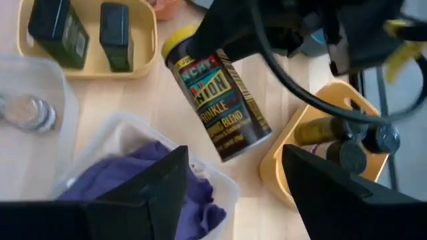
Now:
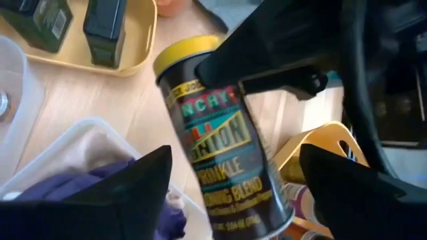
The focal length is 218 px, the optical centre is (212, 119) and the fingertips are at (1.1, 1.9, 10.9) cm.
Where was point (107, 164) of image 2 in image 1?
[138, 148]
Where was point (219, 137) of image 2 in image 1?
[208, 89]
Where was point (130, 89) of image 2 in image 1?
[146, 87]
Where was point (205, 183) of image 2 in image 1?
[206, 121]
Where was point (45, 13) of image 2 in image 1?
[69, 36]
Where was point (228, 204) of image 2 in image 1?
[221, 131]
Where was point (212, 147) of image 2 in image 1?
[205, 97]
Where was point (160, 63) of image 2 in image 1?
[164, 49]
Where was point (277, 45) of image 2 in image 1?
[234, 19]
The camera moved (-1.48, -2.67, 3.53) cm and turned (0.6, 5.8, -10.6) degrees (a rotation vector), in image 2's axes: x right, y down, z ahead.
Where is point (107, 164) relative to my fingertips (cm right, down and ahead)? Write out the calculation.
Same point in image 1: (138, 148)
Lens distortion: small
Without the rotation = (138, 148) rotated by (-0.6, -5.8, 10.6) degrees = (108, 135)
Parallax in y = 135 - 164 = -29 px
Pixels from centre = 135 - 119 = 16 px
Depth = (focal length * move down - pixels from centre * move ahead) / parallax = (218 * (-2.67) - 16 * 3.53) / (-29) = (-582.06 - 56.48) / (-29) = -638.54 / (-29) = 22.0 cm
Right of the camera = (x - centre x) * depth / focal length = (107 - 212) * 22.0 / 218 = -10.6 cm
Down from the camera = (y - centre y) * depth / focal length = (164 - 119) * 22.0 / 218 = 4.5 cm
From the fingertips = (right, down, depth) - fingertips = (-10.6, 4.5, 22.0) - (1.1, 1.9, 10.9) = (-11.7, 2.6, 11.1) cm
Is that point where the fingertips would close? no
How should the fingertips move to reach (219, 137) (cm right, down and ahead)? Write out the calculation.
Same point in image 1: (208, 89)
Lens distortion: small
Without the rotation = (208, 89) rotated by (-0.6, -5.8, 10.6) degrees = (191, 89)
Parallax in y = 89 - 137 = -48 px
Pixels from centre = 89 - 119 = -30 px
Depth = (focal length * move down - pixels from centre * move ahead) / parallax = (218 * (-2.67) - (-30) * 3.53) / (-48) = (-582.06 - (-105.9)) / (-48) = -476.16 / (-48) = 9.9 cm
Right of the camera = (x - centre x) * depth / focal length = (219 - 212) * 9.9 / 218 = 0.3 cm
Down from the camera = (y - centre y) * depth / focal length = (137 - 119) * 9.9 / 218 = 0.8 cm
From the fingertips = (right, down, depth) - fingertips = (0.3, 0.8, 9.9) - (1.1, 1.9, 10.9) = (-0.8, -1.1, -1.0) cm
Is that point where the fingertips would close? maybe
